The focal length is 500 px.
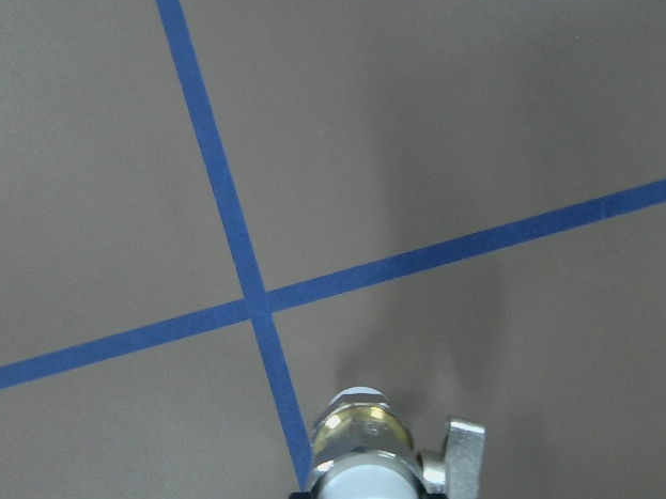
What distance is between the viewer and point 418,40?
0.218 metres

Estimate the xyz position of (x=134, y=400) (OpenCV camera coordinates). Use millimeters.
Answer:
(-93, 70, 231)

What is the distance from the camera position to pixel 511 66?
21.9 cm

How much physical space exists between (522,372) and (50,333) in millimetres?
218

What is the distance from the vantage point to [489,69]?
0.718ft

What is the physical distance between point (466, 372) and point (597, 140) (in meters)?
0.119

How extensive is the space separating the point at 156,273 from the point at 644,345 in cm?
22.6

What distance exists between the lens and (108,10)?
219 mm

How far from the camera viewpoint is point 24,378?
9.08 inches

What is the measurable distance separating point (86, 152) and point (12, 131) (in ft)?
0.114

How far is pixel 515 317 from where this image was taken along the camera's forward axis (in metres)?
0.226

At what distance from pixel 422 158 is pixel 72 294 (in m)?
0.171

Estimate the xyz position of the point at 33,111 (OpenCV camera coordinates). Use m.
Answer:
(-0.134, -0.062, 0.222)

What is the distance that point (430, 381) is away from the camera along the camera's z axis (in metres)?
0.229

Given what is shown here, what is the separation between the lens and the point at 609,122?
220 millimetres

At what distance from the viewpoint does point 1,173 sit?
0.736 ft

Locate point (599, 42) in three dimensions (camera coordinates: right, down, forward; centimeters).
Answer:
(11.7, -9.1, 21.7)

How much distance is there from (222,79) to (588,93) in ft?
0.531
